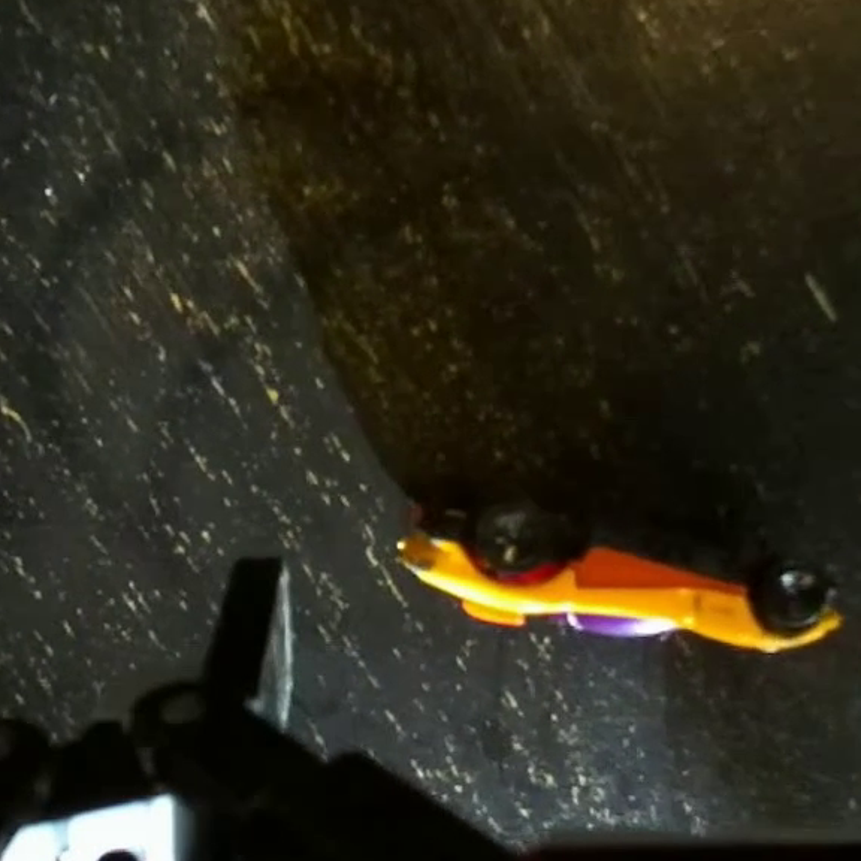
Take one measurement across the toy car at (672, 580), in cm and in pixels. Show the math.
Actual span ≈ 7.1 cm
Edges: (401, 554), (834, 596)
Span in the image = √((834 - 401)² + (596 - 554)²) = 435 px
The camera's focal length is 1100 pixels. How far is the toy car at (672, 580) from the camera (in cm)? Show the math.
Distance = focal length × actual span / span in the image = 1100 × 7.1 / 435 = 18.0 cm
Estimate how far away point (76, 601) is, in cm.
20.2
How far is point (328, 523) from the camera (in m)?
0.200
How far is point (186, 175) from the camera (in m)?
0.192
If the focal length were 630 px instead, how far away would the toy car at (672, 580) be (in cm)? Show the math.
Distance = focal length × actual span / span in the image = 630 × 7.1 / 435 = 10.3 cm
